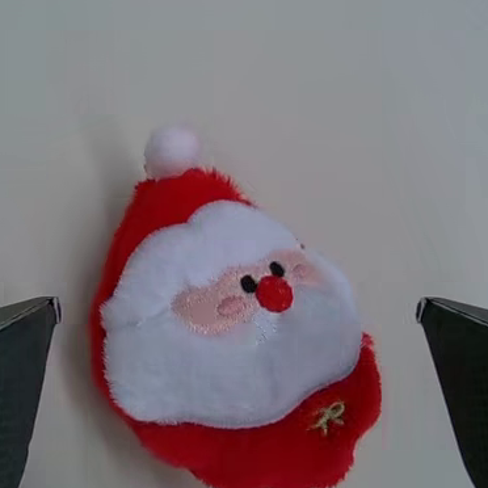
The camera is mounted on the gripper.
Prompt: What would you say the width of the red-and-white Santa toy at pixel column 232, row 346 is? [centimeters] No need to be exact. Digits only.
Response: 8

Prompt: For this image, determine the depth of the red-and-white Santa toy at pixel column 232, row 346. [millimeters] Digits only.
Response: 114

